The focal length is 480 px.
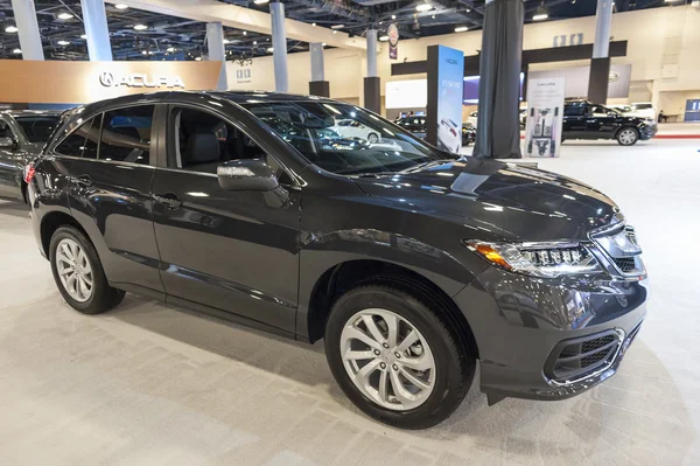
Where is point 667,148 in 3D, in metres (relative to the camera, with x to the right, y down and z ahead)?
(9.72, -2.57, 14.67)

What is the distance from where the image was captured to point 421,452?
201 cm

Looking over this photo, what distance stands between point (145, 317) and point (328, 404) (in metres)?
1.73

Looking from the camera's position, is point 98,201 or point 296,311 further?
point 98,201

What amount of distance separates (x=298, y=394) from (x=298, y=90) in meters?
32.6

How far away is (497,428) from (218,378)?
1449mm

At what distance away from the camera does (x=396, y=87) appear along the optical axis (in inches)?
1150

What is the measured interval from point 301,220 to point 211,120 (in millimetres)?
969

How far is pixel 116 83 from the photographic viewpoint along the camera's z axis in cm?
1292

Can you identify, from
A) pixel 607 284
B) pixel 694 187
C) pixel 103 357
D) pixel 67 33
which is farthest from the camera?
pixel 67 33

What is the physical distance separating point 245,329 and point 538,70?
28.1m

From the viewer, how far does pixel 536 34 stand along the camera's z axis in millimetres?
26547

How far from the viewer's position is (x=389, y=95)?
97.2 ft

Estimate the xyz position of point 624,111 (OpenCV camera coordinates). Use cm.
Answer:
(1019, -450, 1780)

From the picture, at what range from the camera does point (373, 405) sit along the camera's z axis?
7.18ft

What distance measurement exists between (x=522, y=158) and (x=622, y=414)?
38.4 feet

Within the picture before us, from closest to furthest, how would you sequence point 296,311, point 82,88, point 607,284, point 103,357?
point 607,284 → point 296,311 → point 103,357 → point 82,88

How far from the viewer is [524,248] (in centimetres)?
180

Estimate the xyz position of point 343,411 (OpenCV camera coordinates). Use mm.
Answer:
(-31, 856, 2301)

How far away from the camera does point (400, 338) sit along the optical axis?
6.79 ft

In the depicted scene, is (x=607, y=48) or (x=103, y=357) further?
(x=607, y=48)

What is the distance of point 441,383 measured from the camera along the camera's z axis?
196 centimetres

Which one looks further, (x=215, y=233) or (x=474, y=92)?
(x=474, y=92)
